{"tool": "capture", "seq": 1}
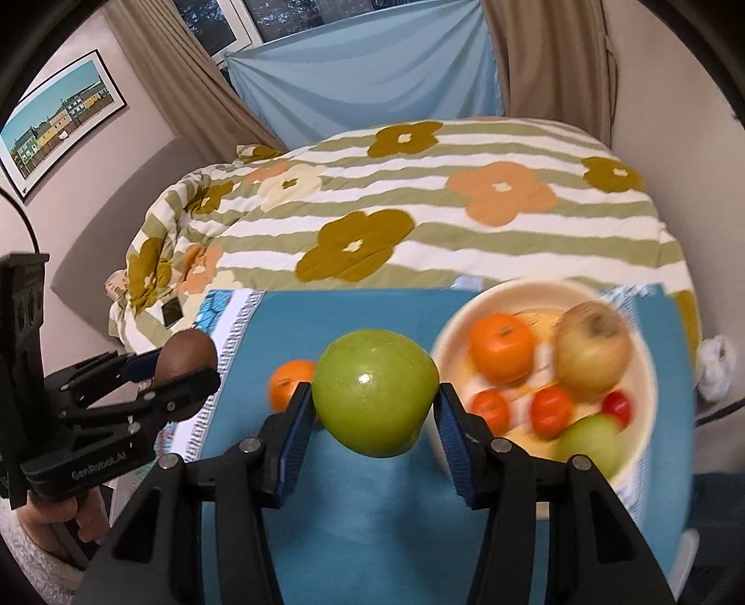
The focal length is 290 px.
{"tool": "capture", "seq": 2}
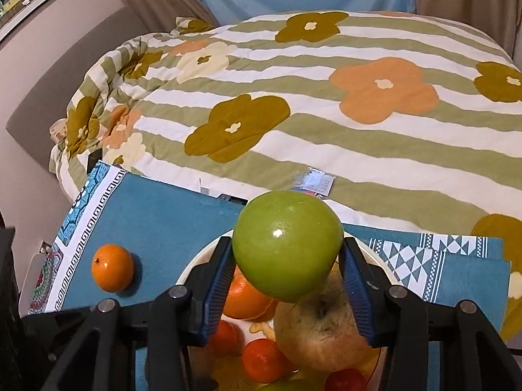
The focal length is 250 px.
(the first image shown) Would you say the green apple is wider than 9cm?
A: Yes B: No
B
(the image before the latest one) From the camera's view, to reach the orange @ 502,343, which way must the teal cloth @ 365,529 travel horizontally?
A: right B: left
A
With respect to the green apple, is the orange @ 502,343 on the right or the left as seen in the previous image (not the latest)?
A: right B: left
A
